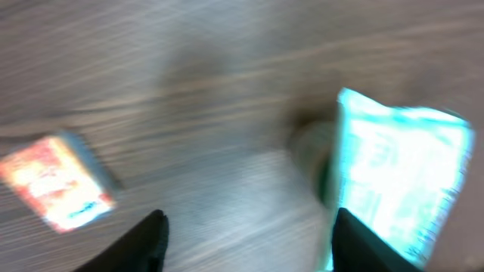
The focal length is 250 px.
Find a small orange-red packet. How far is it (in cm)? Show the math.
Position in the image: (56, 181)
Endpoints: (29, 145), (93, 221)
Size in pixels = √((93 − 29)² + (221 − 145)²) = 99 px
Physical size ≈ 7.8 cm
Distance = focal length × physical size ÷ size in pixels = 250 × 7.8 ÷ 99 = 19.7 cm
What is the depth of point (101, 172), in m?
0.22
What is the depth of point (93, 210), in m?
0.21
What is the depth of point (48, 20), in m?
0.18
